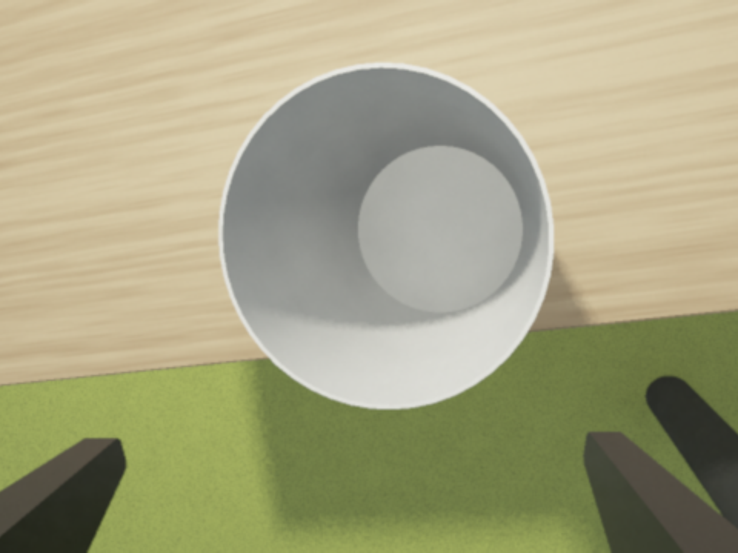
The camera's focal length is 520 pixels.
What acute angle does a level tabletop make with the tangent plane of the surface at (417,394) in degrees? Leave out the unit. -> 90
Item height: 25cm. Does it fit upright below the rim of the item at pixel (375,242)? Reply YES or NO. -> NO
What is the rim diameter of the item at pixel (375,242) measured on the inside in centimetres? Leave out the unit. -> 14
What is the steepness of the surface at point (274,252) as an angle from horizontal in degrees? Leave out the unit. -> 89
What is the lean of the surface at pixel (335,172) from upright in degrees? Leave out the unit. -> 4
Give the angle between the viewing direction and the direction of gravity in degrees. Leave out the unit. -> 17
